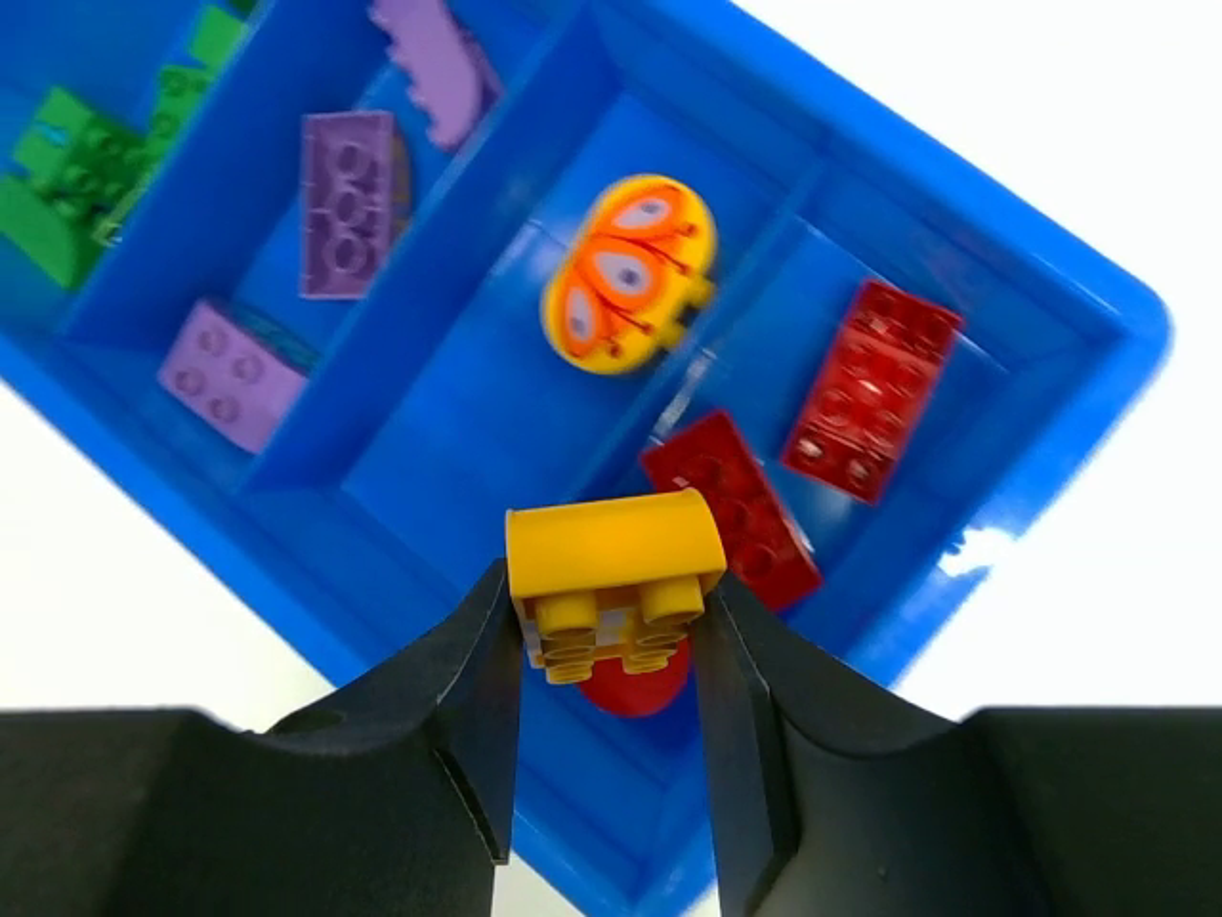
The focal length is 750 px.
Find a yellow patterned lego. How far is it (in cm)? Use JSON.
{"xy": [613, 577], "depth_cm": 11.3}
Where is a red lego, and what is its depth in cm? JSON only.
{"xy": [867, 400], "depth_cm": 23.0}
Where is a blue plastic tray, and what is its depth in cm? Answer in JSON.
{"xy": [350, 533], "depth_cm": 25.9}
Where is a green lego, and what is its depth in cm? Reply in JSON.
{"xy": [218, 33], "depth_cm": 25.4}
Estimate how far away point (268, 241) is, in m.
0.28
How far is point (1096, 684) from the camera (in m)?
0.24
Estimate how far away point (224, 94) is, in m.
0.23
